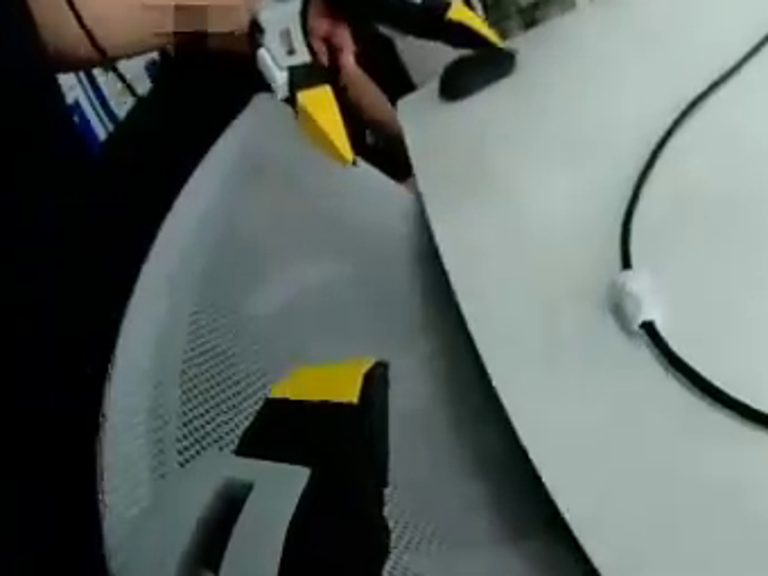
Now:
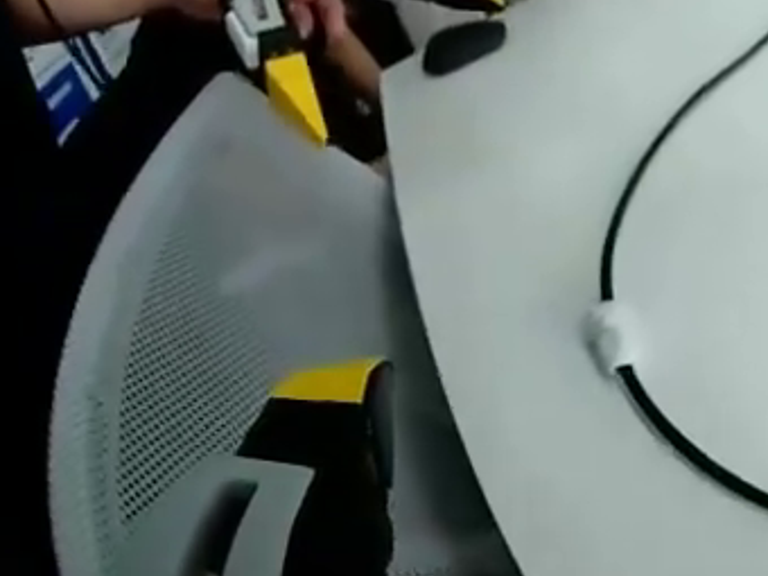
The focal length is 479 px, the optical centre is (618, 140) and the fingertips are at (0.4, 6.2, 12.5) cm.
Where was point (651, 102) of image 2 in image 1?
[650, 115]
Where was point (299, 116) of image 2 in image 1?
[328, 141]
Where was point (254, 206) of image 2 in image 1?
[291, 220]
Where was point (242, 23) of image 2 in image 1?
[273, 58]
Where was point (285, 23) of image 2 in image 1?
[311, 59]
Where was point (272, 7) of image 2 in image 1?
[299, 44]
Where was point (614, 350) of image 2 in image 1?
[636, 310]
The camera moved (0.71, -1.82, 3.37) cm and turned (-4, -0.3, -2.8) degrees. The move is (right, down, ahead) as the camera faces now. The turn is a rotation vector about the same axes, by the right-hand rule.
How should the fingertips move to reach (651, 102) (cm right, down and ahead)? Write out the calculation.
Same point in image 1: (650, 115)
Lens distortion: small
With the camera's turn undone = (650, 115) rotated by (4, 0.3, 2.8) degrees = (655, 83)
Shift in y = 83 − 102 = -19 px
Pixels from centre = 83 − 140 = -57 px
Depth = (focal length × move down − pixels from centre × move ahead) / shift = (479 × (-1.82) − (-57) × 3.37) / (-19) = (-871.78 − (-192.09)) / (-19) = -679.69 / (-19) = 35.8 cm
Right of the camera = (x − centre x) × depth / focal length = (651 − 618) × 35.8 / 479 = 2.5 cm
Down from the camera = (y − centre y) × depth / focal length = (102 − 140) × 35.8 / 479 = -2.8 cm
Offset = (right, down, depth) − fingertips = (2.5, -2.8, 35.8) − (0.4, 6.2, 12.5) = (2.1, -9.0, 23.3) cm
Between the fingers? no
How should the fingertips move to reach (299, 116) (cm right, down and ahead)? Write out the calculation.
Same point in image 1: (328, 141)
Lens distortion: too large to triangulate
Depth ≈ 17.9 cm
Right of the camera ≈ -14.2 cm
Down from the camera ≈ -1.1 cm
Offset = (right, down, depth) − fingertips = (-14.2, -1.1, 17.9) − (0.4, 6.2, 12.5) = (-14.6, -7.3, 5.4) cm
Between the fingers? no
